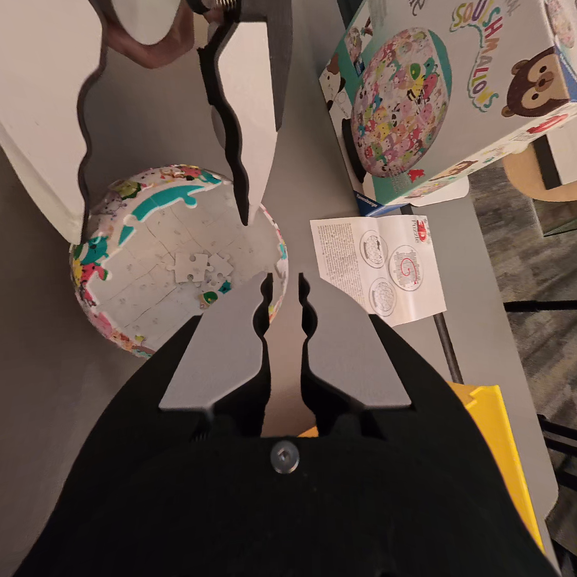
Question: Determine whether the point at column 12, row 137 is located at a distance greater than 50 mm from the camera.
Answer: Yes.

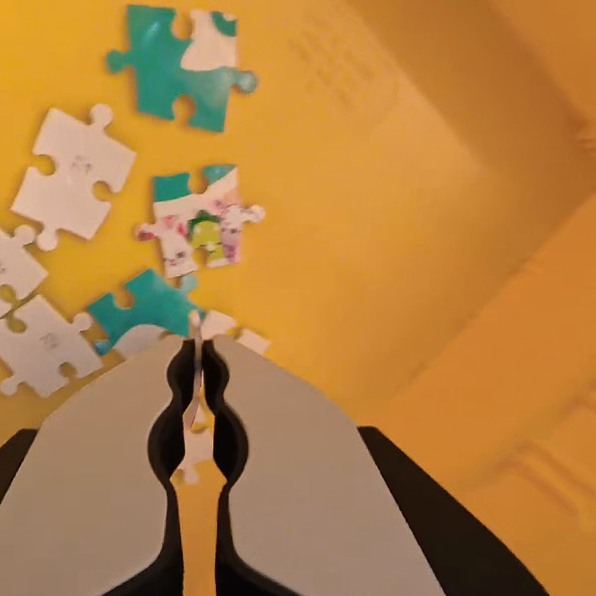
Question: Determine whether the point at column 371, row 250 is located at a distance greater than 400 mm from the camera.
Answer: No.

